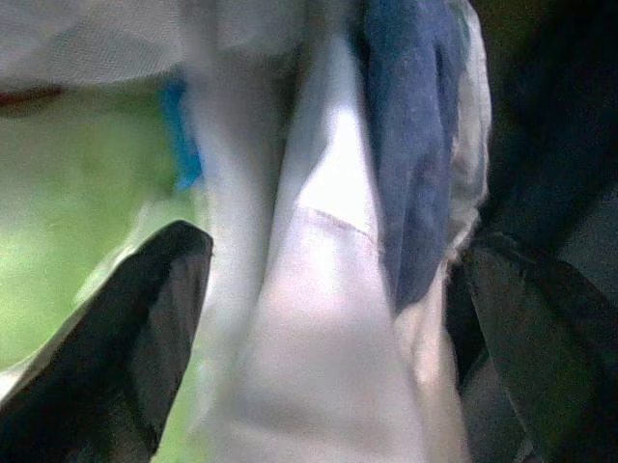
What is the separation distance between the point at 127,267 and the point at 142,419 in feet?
0.087

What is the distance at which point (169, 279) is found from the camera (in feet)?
0.233

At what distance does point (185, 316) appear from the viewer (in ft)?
0.275

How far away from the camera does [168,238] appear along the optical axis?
0.279 ft

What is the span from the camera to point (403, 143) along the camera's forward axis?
0.407ft

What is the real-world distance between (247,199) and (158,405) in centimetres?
15.5

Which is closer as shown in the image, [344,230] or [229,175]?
[344,230]

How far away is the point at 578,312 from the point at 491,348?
3.3 centimetres

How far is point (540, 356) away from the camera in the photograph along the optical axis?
0.235 feet

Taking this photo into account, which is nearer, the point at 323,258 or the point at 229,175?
the point at 323,258

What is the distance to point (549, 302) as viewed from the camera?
0.222 ft

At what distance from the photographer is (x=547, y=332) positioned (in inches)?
2.69

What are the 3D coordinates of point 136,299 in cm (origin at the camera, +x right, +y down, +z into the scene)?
(-2.8, 1.2, 6.4)

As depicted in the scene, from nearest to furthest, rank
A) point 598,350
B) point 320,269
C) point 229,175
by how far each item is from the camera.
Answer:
point 598,350 → point 320,269 → point 229,175

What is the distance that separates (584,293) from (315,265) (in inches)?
2.45

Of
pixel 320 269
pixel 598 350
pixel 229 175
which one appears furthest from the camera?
pixel 229 175

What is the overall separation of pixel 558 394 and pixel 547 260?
0.025 m

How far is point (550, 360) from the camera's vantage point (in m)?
0.068

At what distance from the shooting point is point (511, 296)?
0.080 m

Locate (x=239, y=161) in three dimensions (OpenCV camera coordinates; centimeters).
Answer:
(-3.8, -3.6, 21.1)

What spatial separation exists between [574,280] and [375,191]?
0.060 metres

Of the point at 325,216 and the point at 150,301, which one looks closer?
the point at 150,301

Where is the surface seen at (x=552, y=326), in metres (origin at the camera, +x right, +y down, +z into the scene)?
(0.042, 0.017, 0.067)
